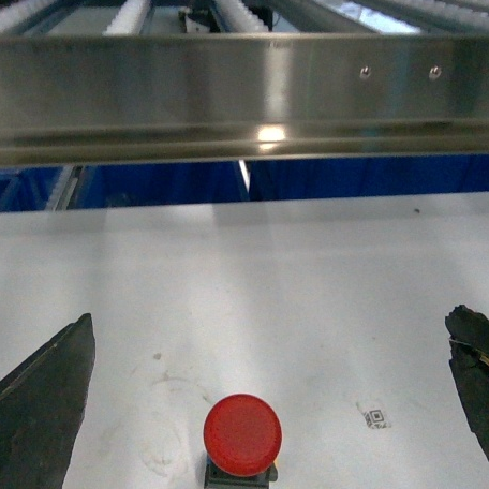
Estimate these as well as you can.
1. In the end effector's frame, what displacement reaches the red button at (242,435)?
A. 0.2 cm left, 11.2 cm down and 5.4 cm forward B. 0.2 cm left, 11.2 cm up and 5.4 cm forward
A
